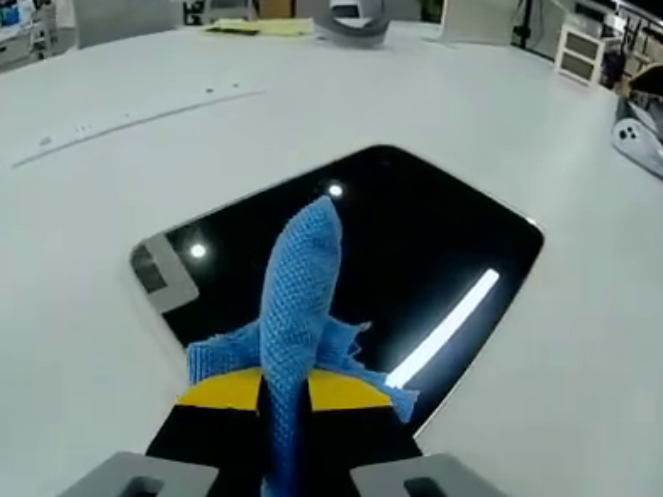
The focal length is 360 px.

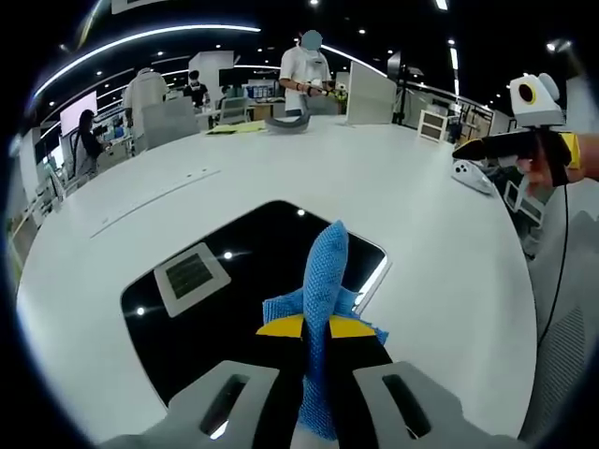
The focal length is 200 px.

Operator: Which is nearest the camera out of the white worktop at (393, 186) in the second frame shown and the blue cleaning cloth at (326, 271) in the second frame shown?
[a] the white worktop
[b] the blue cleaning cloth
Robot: [b]
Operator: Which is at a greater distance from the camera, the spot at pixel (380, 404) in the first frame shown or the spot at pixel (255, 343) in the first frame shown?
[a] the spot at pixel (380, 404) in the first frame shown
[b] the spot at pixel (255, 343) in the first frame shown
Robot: [b]
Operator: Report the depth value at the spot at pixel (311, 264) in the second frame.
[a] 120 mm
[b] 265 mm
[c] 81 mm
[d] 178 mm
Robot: [a]
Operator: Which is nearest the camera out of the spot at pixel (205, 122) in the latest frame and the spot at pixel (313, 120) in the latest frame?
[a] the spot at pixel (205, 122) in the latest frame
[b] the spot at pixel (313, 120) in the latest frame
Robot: [b]
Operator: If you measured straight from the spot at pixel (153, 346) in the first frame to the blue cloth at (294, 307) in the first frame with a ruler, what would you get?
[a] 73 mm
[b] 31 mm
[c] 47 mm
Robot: [a]
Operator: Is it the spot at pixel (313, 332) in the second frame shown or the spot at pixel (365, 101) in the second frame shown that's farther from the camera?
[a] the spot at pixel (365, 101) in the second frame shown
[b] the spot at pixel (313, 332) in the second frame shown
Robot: [a]
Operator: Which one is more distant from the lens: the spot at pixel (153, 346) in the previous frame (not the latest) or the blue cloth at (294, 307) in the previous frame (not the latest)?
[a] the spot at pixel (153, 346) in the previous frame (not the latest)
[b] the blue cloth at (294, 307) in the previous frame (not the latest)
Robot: [a]
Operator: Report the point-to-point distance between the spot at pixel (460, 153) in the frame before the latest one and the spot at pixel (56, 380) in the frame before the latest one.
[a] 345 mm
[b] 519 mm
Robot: [a]
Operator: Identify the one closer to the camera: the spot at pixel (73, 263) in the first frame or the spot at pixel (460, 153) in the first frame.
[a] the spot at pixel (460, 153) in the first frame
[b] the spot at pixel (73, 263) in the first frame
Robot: [b]
